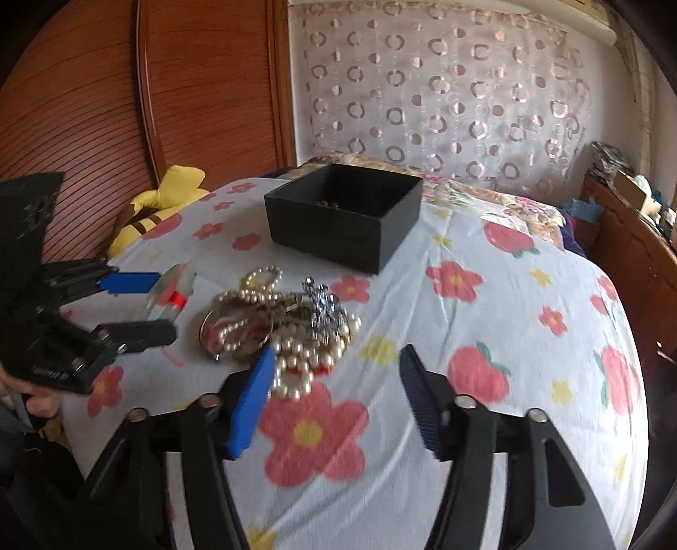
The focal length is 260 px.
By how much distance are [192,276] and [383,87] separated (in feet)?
6.770

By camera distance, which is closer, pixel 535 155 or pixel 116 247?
pixel 116 247

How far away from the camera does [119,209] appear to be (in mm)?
596

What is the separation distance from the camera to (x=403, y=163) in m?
1.878

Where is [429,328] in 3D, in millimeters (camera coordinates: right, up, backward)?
(68, -32, -184)

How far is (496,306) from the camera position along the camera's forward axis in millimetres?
195

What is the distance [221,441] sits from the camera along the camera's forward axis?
0.060 m

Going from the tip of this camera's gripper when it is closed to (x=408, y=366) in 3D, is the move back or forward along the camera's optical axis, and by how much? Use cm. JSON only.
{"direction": "back", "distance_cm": 2.6}

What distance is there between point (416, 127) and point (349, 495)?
6.891 ft

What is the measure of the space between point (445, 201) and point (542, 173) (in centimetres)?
123.6

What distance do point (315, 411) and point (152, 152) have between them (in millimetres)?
913

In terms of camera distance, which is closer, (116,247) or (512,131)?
(116,247)

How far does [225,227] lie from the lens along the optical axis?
1.030 feet

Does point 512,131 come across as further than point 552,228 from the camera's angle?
Yes

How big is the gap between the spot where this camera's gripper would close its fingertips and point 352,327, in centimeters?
4.9

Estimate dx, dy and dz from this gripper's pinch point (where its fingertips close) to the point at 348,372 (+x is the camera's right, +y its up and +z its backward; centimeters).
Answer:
(0.6, -1.9, -3.1)

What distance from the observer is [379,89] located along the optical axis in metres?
1.545

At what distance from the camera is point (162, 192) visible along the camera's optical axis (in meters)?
0.556

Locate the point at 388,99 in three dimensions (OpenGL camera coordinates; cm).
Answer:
(38.6, 140.4, -157.5)

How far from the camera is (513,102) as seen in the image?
1.161 metres

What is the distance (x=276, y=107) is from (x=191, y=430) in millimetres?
1394

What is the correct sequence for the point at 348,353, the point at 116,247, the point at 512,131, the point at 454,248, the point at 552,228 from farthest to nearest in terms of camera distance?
the point at 512,131 → the point at 552,228 → the point at 116,247 → the point at 454,248 → the point at 348,353

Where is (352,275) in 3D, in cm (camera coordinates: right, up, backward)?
(1.4, 0.9, -23.3)

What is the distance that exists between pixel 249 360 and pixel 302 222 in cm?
13.2

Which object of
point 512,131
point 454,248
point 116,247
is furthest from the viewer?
point 512,131

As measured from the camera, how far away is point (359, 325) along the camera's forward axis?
0.190 m

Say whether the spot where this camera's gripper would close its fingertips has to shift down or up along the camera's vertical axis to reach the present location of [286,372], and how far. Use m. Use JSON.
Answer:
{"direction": "down", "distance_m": 0.019}
